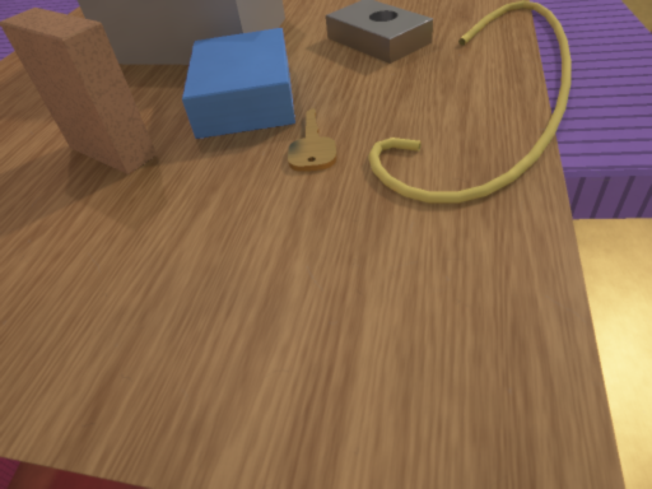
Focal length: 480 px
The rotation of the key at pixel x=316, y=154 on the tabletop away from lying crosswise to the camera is 90 degrees.
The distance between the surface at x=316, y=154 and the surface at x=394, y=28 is 121 millimetres.
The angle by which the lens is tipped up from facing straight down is 45 degrees.
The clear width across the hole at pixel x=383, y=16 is 19 millimetres.
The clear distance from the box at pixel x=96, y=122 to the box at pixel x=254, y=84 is 22 millimetres.
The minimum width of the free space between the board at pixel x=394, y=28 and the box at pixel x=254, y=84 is 43 millimetres.
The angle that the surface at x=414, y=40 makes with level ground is 90 degrees.
